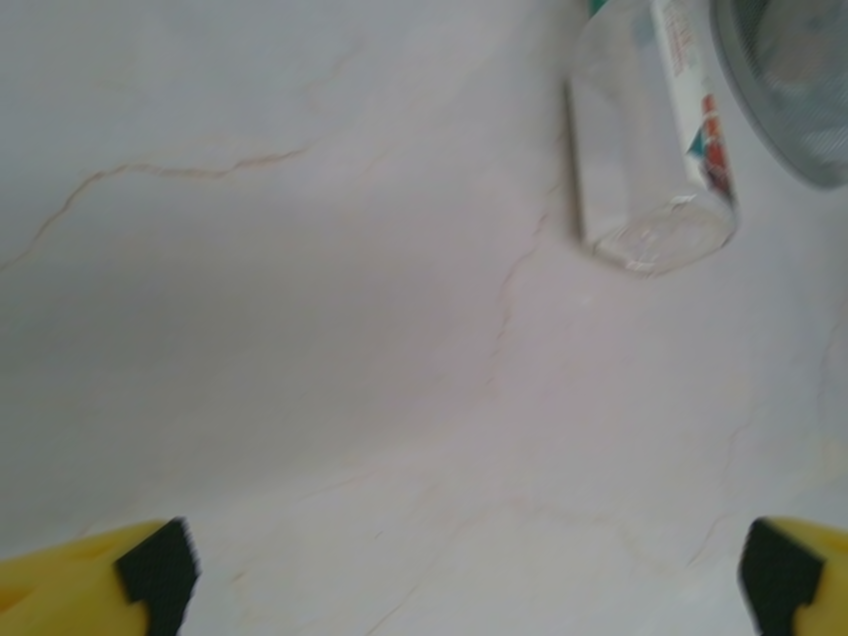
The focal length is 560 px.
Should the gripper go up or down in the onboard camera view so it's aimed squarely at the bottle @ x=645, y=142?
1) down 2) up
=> 2
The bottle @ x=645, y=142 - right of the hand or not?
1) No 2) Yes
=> 2
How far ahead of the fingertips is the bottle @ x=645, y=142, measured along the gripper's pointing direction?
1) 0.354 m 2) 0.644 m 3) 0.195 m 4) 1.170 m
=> 3
